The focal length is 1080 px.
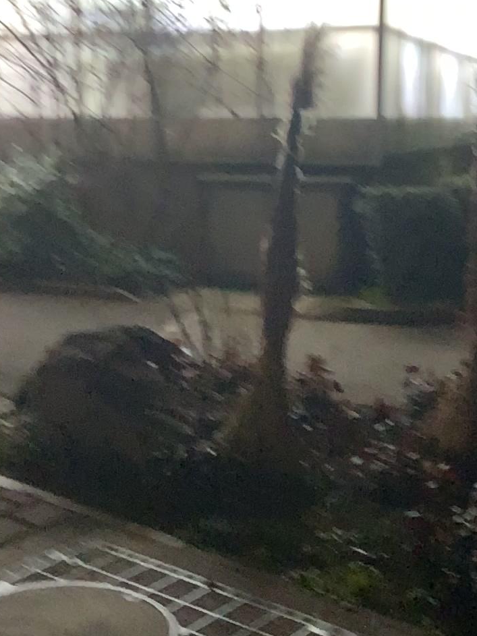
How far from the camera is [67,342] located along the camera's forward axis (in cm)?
465

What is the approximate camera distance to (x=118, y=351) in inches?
178

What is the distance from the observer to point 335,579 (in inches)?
139

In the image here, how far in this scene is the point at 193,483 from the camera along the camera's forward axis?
4203 millimetres

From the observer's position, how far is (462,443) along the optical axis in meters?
4.36

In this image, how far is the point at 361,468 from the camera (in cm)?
426

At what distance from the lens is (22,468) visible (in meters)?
4.29

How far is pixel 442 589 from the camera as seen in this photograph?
331 cm

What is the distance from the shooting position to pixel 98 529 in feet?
12.6
